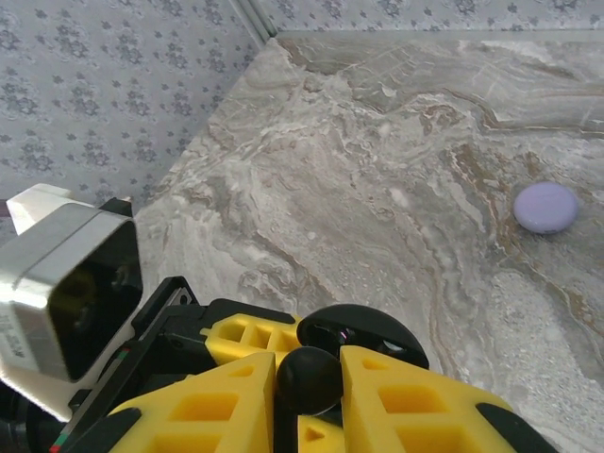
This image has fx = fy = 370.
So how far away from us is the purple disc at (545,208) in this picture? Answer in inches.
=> Looks like 13.0 inches.
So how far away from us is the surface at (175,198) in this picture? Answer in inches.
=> Looks like 24.8 inches.
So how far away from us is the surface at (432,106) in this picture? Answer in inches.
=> Looks like 18.4 inches.
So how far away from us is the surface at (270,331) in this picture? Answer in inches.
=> Looks like 6.0 inches.
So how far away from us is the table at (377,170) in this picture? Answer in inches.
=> Looks like 18.1 inches.
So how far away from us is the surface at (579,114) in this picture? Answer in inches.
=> Looks like 14.7 inches.
